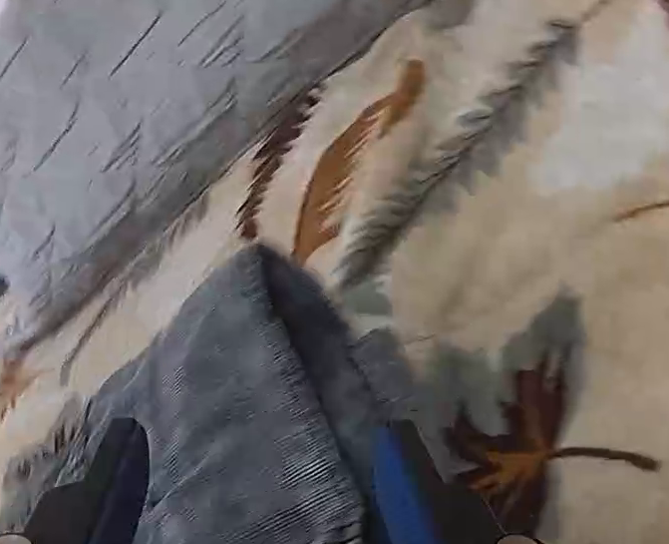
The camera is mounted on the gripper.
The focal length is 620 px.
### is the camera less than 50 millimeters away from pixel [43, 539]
No

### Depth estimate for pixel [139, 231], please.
594 millimeters

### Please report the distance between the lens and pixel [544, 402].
219 millimeters

